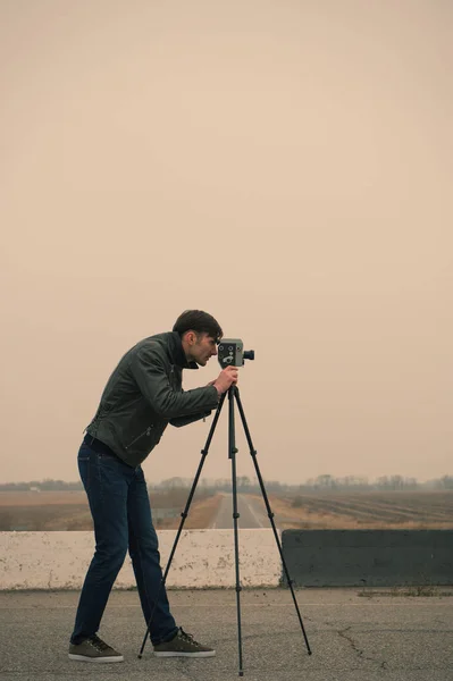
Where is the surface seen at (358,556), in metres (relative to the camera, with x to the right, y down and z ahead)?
(1.33, 2.18, 9.35)

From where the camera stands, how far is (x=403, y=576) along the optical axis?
930 centimetres

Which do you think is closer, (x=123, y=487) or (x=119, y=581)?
(x=123, y=487)

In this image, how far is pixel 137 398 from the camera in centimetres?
531

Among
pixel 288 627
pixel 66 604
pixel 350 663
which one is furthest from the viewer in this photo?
pixel 66 604

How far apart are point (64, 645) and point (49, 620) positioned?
4.24 ft

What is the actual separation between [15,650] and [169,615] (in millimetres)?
954

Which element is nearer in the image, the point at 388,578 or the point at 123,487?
the point at 123,487

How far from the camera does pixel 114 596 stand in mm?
8680

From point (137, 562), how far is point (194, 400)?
1.11m

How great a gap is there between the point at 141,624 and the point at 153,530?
144 centimetres

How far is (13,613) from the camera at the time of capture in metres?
7.41

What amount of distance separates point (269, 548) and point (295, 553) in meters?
0.28

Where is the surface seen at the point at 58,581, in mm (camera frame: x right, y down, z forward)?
(-1662, 2386, 9172)

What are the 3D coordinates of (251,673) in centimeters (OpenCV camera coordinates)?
(13, 174, 484)

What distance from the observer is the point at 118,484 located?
5.21 metres

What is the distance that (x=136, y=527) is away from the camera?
5.47 meters

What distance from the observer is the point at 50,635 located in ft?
20.1

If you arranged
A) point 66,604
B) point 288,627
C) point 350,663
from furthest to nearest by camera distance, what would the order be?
point 66,604
point 288,627
point 350,663

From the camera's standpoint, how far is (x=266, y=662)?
16.9 ft

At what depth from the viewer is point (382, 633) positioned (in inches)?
243

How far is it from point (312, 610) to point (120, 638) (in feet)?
6.73

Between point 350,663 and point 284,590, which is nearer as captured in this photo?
point 350,663
